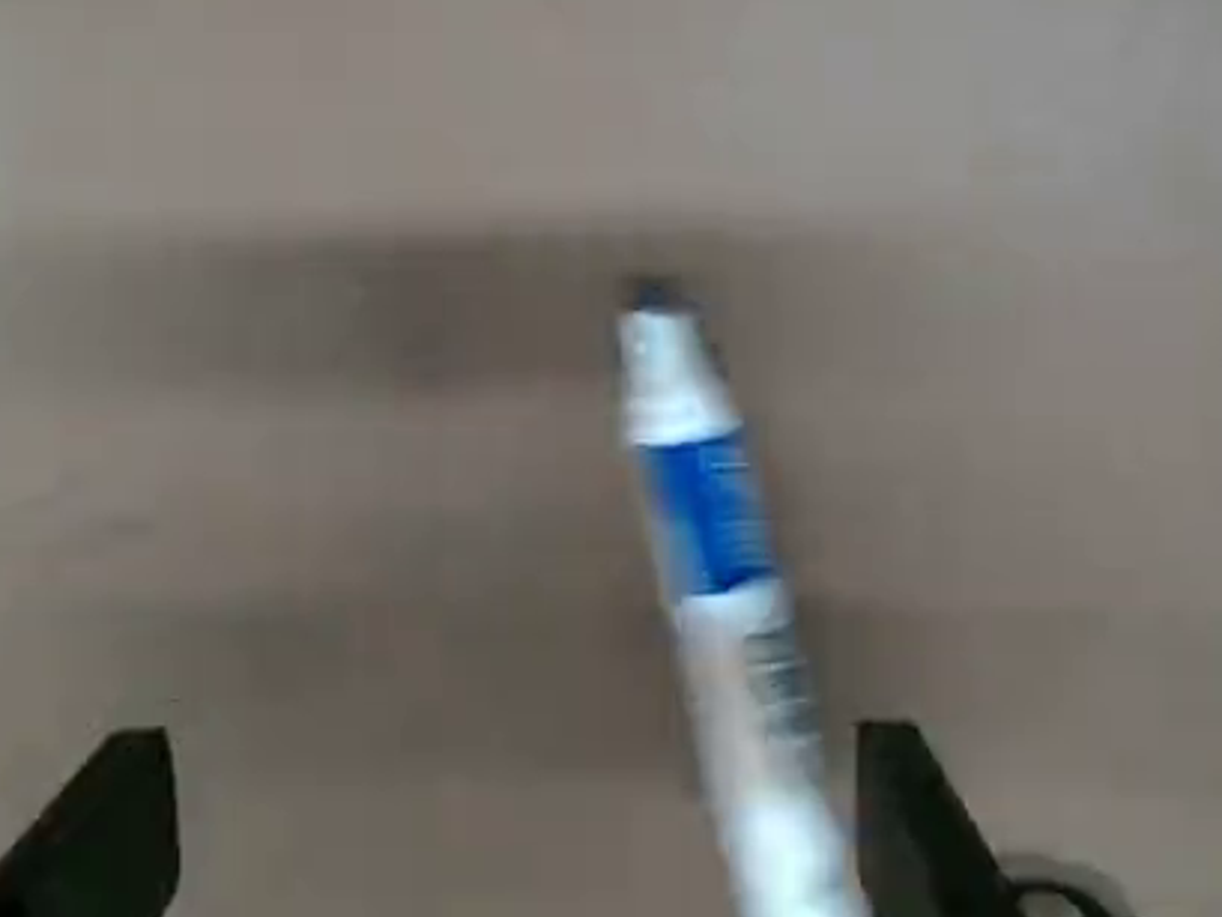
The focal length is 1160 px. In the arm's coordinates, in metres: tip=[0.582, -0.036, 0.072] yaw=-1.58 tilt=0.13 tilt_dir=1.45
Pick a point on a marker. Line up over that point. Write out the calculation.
Marker: pixel (733, 634)
Spot straight below the gripper: (590, 573)
Gap right in the image ~ 0.027 m
Gap up in the image ~ -0.009 m
Image right, in the arm's axes = (cos(yaw), sin(yaw)) = (cos(-1.58), sin(-1.58)) = (-0.009, -1.000)
Image up, in the arm's axes = (-sin(yaw), cos(yaw)) = (1.000, -0.009)
Move = gap right * image right + gap up * image up = 0.027 * (-0.009, -1.000) + (-0.009) * (1.000, -0.009) = (-0.009, -0.027) m
Target = tip + move = (0.582, -0.036) + (-0.009, -0.027) = (0.573, -0.063) m
Length of the move = sqrt((-0.009)**2 + (-0.027)**2) = 0.028 m
Lined up before moving (within 0.02 m)? 0.028 >= 0.02, so no
